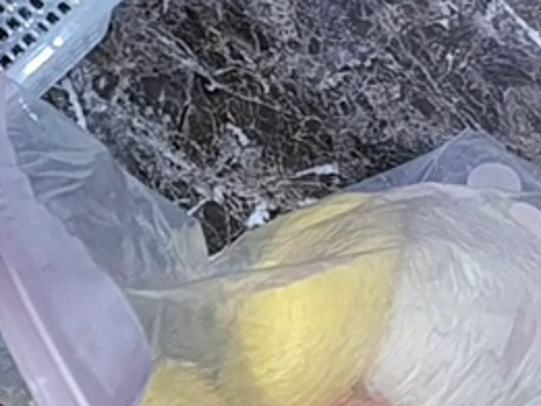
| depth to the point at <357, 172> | 38.5 centimeters |
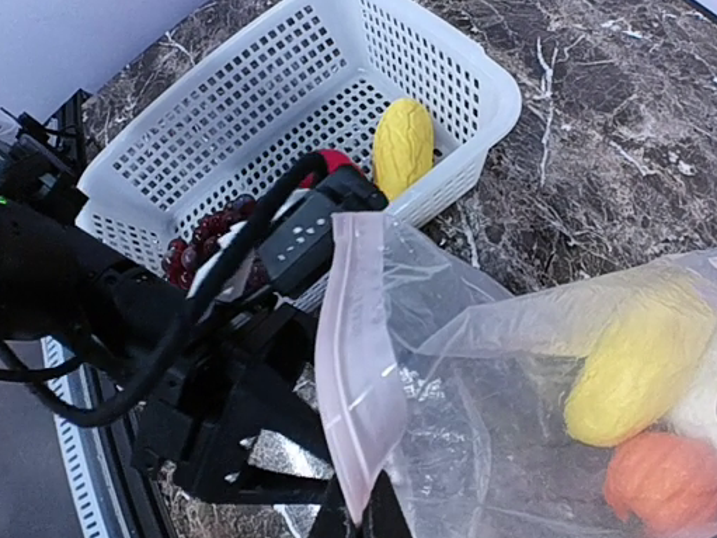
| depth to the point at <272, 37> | 41.2 centimeters |
